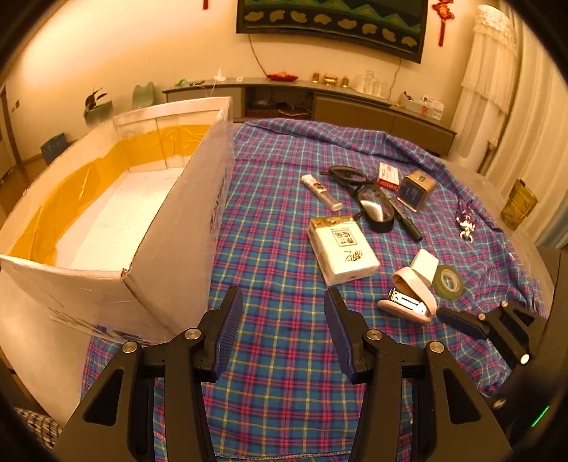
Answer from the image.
please estimate depth for the point at [212, 61]
[centimetres]
=> 126.6 centimeters.
distance camera the point at [322, 125]
[centimetres]
=> 47.5 centimeters.
Looking at this photo, what's the depth of the point at [372, 318]? [centimetres]
=> 18.2 centimeters.
From where this photo was taken, how far away is the point at [297, 138]? [centimetres]
=> 44.9 centimeters.
